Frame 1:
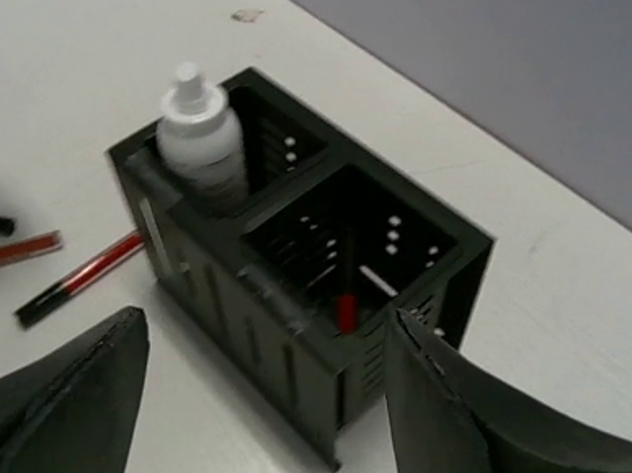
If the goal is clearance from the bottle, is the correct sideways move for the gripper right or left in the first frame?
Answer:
right
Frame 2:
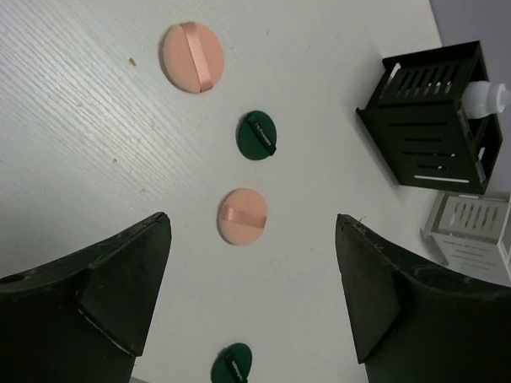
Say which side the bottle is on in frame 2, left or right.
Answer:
right
